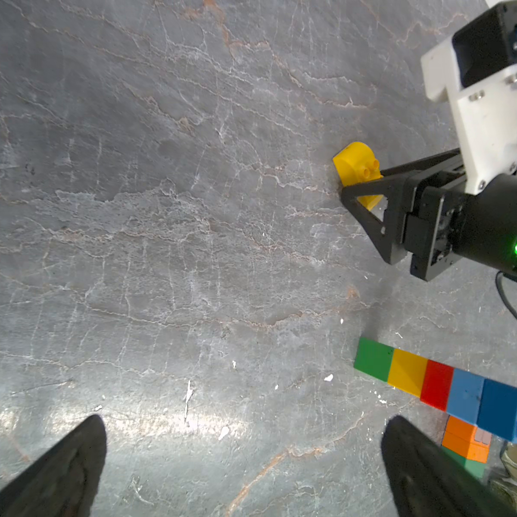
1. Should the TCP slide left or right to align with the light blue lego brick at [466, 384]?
Right.
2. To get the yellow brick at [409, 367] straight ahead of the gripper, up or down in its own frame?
Down.
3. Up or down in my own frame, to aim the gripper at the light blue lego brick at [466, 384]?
Down.
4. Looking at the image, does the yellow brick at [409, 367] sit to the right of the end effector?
Yes.
